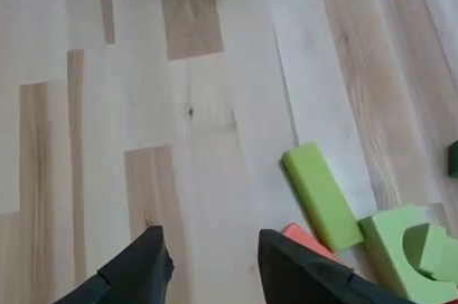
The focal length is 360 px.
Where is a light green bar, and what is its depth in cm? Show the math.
Location: (321, 196)
Edge pixels: (297, 147), (346, 249)
Size in the image = √((346 - 297)² + (249 - 147)²) = 113 px
Physical size ≈ 7.5 cm
Distance from the camera = focal length × physical size / size in the image = 360 × 7.5 / 113 = 23.9 cm
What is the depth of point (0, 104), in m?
0.310
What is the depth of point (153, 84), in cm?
29.7
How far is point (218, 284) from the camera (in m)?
0.253
